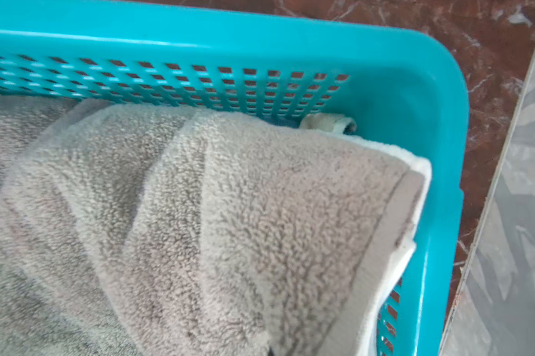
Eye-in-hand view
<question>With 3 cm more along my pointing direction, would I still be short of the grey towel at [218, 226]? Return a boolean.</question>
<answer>False</answer>
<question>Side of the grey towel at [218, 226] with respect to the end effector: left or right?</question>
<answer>Left</answer>
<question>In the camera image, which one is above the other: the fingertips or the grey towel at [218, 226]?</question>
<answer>The grey towel at [218, 226]</answer>
